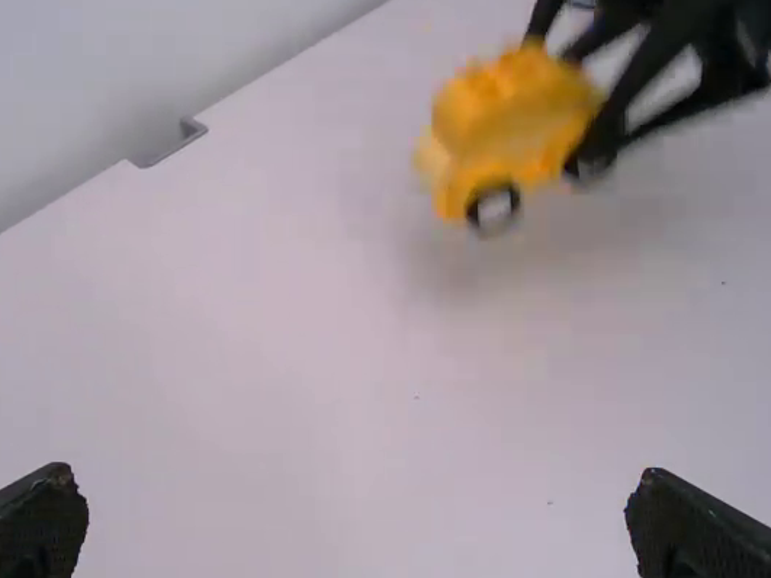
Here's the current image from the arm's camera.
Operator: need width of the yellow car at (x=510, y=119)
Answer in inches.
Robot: 3 in
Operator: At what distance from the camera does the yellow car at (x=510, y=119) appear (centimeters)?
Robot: 23 cm
